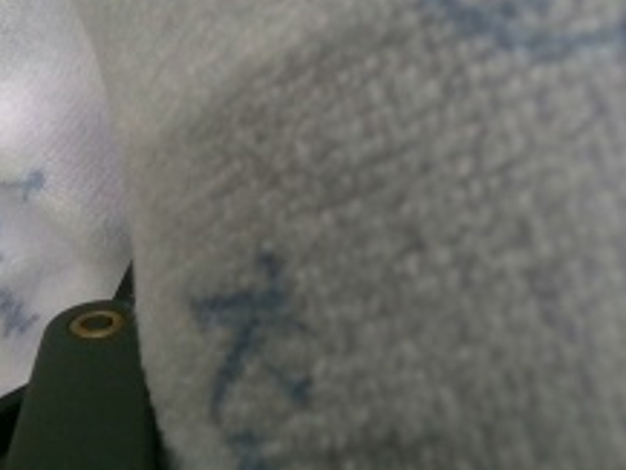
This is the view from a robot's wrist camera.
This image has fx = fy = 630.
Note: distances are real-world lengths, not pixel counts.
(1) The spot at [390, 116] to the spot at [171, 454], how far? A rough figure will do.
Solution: 4 cm
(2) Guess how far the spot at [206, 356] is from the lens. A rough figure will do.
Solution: 6 cm
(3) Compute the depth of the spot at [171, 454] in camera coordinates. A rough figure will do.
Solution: 6 cm
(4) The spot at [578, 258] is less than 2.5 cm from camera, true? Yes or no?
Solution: no
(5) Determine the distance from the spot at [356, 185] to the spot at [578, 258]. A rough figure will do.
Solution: 2 cm
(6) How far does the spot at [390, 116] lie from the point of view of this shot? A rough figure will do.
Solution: 5 cm
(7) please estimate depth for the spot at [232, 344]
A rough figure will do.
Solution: 6 cm
